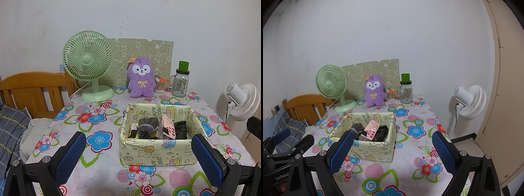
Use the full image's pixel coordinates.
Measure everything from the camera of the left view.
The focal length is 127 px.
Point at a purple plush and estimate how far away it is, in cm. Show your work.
Position in the image: (140, 78)
Opposite edges: (128, 78), (154, 76)
Apparent span = √((154 - 128)² + (78 - 76)²) = 26 px
True span ≈ 13.4 cm
Depth = focal length · true span / apparent span = 127 · 13.4 / 26 = 65.5 cm
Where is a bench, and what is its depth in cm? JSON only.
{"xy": [99, 179], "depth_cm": 24.6}
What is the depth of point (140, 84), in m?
0.623
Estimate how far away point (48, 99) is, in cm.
74.6
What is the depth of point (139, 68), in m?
0.641
